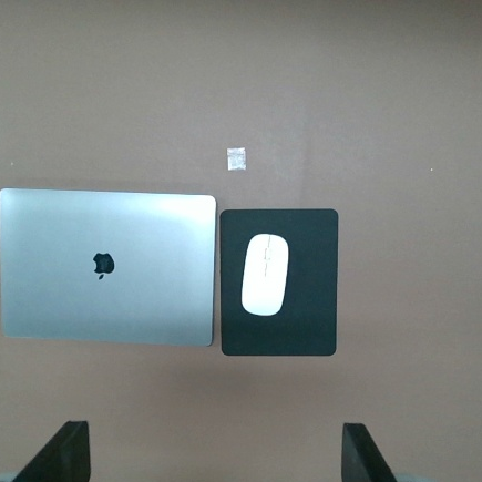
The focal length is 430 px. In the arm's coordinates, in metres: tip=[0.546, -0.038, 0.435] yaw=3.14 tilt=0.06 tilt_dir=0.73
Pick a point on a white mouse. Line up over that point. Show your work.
White mouse: pixel (268, 252)
Going straight down, the gripper lands at: (251, 273)
Offset right in the image ≈ 0.024 m
Offset up in the image ≈ 0.030 m
Image right, in the arm's axes = (cos(yaw), sin(yaw)) = (cos(3.14), sin(3.14)) = (-1.000, 0.002)
Image up, in the arm's axes = (-sin(yaw), cos(yaw)) = (-0.002, -1.000)
Move = offset right * image right + offset up * image up = 0.024 * (-1.000, 0.002) + 0.030 * (-0.002, -1.000) = (-0.024, -0.030) m
Target = tip + move = (0.546, -0.038) + (-0.024, -0.030) = (0.522, -0.068) m
Length of the move = sqrt((-0.024)^2 + (-0.030)^2) = 0.038 m
Lined up already (within 0.02 m)? 0.038 >= 0.02, so no
